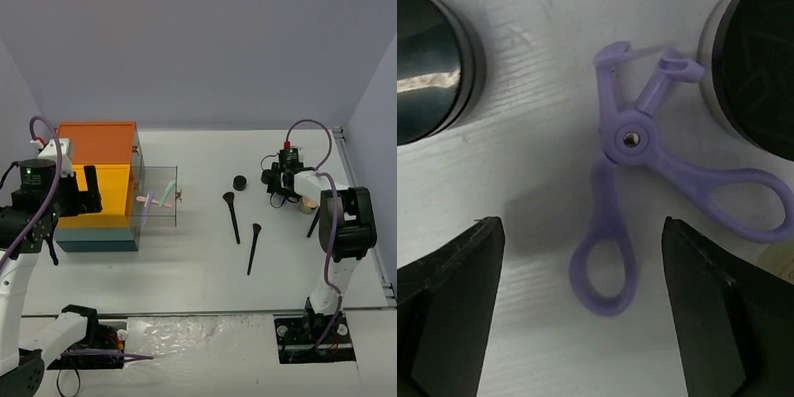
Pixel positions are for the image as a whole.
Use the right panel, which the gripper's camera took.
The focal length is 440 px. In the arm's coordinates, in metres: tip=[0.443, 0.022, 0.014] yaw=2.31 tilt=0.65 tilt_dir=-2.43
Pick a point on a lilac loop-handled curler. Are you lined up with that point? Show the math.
Lilac loop-handled curler: pixel (634, 139)
Going straight down, the gripper lands at: (580, 217)
Error right in the picture ≈ 0.018 m
Error up in the picture ≈ 0.030 m
Picture right, in the arm's axes = (cos(yaw), sin(yaw)) = (cos(2.31), sin(2.31)) = (-0.674, 0.739)
Picture up, in the arm's axes = (-sin(yaw), cos(yaw)) = (-0.739, -0.674)
Move = error right · picture right + error up · picture up = 0.018 · (-0.674, 0.739) + 0.030 · (-0.739, -0.674) = (-0.034, -0.007) m
New position = tip + move = (0.443, 0.022) + (-0.034, -0.007) = (0.409, 0.015) m
Length of the move = √((-0.034)² + (-0.007)²) = 0.035 m
Lined up (within 0.02 m)? 0.035 ≥ 0.02, so no
